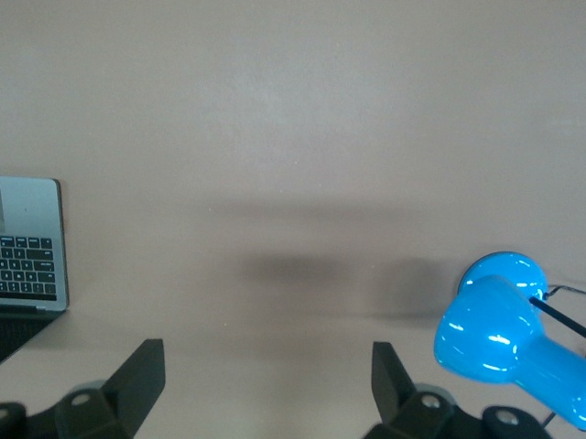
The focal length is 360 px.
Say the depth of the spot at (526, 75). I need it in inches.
about 19.8 inches
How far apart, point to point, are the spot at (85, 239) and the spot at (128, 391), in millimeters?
about 507 millimeters
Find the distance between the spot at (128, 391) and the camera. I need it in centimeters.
about 11.7 centimeters
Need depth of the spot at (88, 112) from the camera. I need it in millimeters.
about 507 millimeters
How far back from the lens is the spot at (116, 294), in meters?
about 0.565 meters
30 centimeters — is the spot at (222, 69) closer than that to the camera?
no
